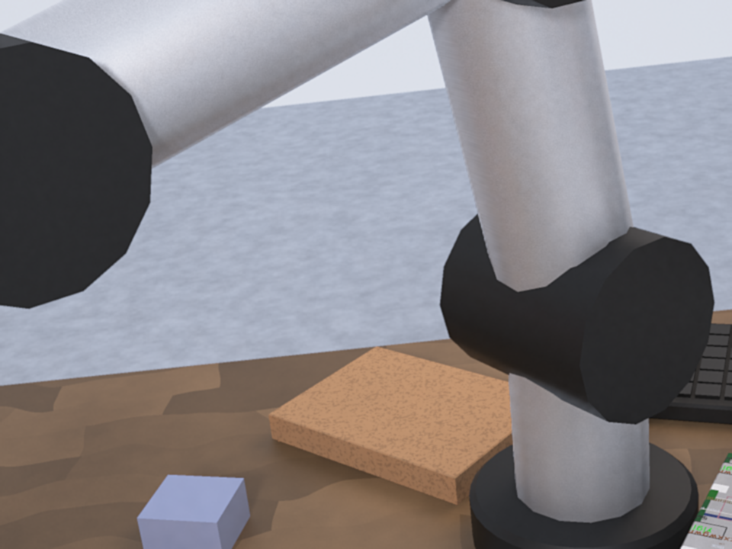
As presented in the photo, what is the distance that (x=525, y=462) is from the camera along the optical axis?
2.132 ft

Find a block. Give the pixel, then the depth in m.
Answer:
(194, 513), 0.706 m

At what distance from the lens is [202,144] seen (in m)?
4.603

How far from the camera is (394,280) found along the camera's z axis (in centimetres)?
313.3

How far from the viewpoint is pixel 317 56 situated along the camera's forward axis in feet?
1.596

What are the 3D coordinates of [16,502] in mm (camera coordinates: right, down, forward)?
(-235, 154, 793)

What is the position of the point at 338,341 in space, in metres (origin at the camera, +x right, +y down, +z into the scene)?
(-0.065, 0.162, 2.823)

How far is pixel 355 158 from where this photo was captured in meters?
4.211

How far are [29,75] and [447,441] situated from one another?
42.6 cm

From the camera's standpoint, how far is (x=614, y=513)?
0.642m

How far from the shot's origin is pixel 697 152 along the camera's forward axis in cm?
386.1

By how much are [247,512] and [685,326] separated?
11.87 inches

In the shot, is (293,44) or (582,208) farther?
(582,208)

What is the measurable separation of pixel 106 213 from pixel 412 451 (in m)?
0.361

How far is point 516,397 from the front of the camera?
2.100 ft

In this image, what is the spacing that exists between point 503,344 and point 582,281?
0.064 m

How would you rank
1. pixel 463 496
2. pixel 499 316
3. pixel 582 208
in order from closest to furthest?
1. pixel 582 208
2. pixel 499 316
3. pixel 463 496

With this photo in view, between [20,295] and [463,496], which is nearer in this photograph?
[20,295]
